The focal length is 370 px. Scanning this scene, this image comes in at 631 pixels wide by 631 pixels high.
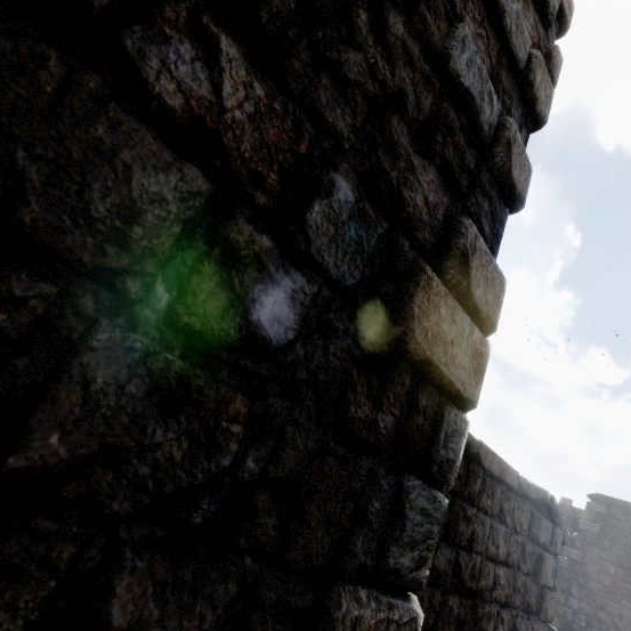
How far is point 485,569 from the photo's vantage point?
4035mm

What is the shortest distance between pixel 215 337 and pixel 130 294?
0.72 ft

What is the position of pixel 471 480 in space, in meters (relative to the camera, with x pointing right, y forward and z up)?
(1.72, 3.92, -1.81)

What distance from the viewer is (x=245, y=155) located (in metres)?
1.03

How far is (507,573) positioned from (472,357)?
432 cm

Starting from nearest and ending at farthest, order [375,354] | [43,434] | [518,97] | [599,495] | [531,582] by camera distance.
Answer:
[43,434]
[375,354]
[518,97]
[531,582]
[599,495]

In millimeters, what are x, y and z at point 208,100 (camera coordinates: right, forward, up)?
(-277, 965, 558)

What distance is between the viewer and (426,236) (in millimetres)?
1578

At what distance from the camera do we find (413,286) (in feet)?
4.67

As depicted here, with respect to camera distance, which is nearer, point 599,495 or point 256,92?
point 256,92

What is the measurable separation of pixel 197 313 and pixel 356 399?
63 cm

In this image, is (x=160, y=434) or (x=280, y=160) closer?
(x=160, y=434)

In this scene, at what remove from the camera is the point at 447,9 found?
5.83 feet

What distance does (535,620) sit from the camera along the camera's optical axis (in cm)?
487

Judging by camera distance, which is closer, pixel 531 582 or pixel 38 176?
pixel 38 176

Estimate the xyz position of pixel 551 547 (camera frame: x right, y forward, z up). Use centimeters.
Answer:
(352, 526, -344)

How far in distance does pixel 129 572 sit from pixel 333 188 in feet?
3.84

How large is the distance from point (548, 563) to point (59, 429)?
6.73 metres

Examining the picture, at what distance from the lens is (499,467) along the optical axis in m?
4.27

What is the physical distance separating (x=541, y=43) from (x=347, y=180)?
2.58m

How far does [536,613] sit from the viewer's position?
4902mm

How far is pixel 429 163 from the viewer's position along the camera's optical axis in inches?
63.7

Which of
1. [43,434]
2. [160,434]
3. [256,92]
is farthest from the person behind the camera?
[256,92]
